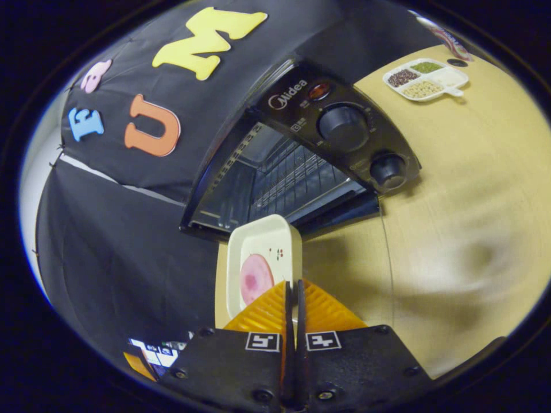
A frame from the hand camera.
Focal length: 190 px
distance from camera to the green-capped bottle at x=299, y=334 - green-capped bottle not found
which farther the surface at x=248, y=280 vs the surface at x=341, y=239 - the surface at x=341, y=239
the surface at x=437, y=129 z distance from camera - 156 millimetres
